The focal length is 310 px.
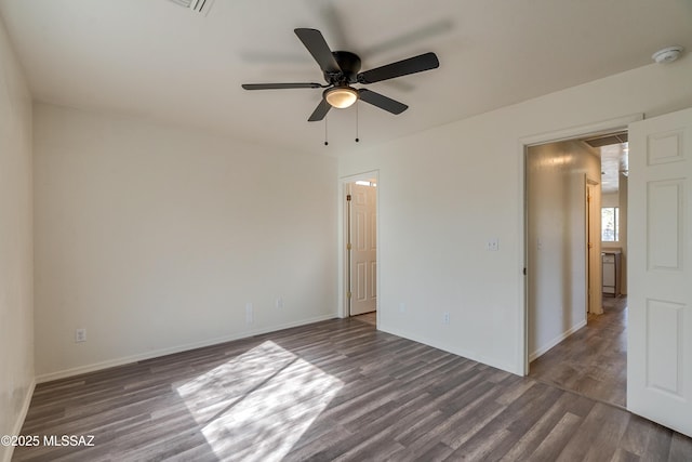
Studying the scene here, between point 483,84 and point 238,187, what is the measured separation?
2906 millimetres

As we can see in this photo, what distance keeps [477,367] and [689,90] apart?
2.66 metres

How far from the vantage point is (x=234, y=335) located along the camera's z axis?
389 cm

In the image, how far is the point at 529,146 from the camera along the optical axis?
116 inches

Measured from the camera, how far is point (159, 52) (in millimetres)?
2080

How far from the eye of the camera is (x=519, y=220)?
291cm

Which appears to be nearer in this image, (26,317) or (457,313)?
(26,317)

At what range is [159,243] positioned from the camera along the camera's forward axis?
11.2ft

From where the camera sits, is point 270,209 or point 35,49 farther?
point 270,209

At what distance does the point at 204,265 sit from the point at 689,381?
423cm

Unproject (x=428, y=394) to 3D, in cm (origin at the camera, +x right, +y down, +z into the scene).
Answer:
(67, 132, 255)

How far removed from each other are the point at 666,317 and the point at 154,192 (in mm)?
4506

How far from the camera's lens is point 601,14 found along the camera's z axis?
5.69ft

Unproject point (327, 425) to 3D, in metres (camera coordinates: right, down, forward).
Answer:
(-0.13, 1.33, 2.15)

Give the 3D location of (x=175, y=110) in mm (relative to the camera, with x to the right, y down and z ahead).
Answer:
(-1639, -1155, 3031)

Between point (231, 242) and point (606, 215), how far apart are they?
9.13 metres

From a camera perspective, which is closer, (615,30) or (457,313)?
(615,30)

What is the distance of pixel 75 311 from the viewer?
9.69 ft

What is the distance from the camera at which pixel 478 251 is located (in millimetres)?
3223

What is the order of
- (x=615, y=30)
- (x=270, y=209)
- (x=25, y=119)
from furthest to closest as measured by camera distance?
1. (x=270, y=209)
2. (x=25, y=119)
3. (x=615, y=30)

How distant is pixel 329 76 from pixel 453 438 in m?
2.44

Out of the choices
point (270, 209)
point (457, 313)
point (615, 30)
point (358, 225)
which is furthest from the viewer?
point (358, 225)

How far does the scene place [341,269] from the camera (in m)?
4.92
